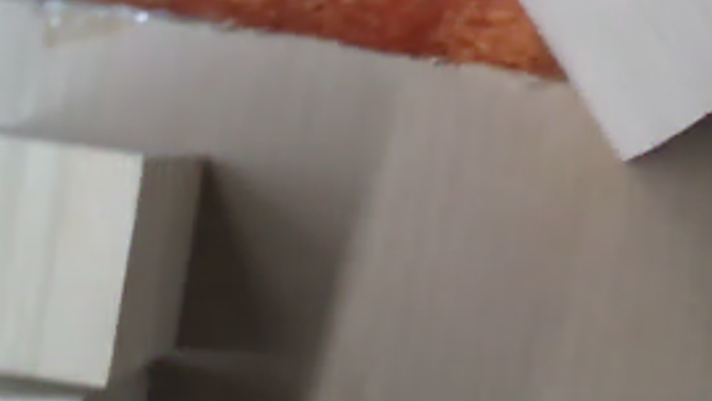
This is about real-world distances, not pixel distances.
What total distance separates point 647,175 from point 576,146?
0.02 meters

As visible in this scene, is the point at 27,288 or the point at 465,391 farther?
the point at 465,391

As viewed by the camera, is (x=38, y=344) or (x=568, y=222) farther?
(x=568, y=222)

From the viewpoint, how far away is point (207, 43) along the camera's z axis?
0.37 m

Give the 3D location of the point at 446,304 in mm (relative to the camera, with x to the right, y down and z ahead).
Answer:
(28, 32, 366)

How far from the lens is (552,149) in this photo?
1.183 feet

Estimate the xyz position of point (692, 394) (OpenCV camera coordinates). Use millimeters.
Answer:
(103, 60, 359)

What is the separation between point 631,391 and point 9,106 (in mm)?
208

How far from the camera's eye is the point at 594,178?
359 mm

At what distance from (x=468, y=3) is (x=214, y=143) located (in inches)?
3.49

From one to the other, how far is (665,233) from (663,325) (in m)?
0.03

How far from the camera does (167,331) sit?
1.191 feet

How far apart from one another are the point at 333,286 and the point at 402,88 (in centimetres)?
6.4

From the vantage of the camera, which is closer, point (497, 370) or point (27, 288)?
point (27, 288)

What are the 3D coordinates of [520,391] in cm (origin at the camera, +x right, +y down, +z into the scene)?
(5.1, 5.9, 36.5)

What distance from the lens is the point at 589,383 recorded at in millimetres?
362

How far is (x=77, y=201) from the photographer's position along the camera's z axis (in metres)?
0.32

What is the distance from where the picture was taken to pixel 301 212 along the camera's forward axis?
1.214ft

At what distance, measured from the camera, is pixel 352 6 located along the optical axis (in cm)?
37.1

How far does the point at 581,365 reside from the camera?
36.2 centimetres

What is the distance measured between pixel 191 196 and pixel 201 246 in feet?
0.06
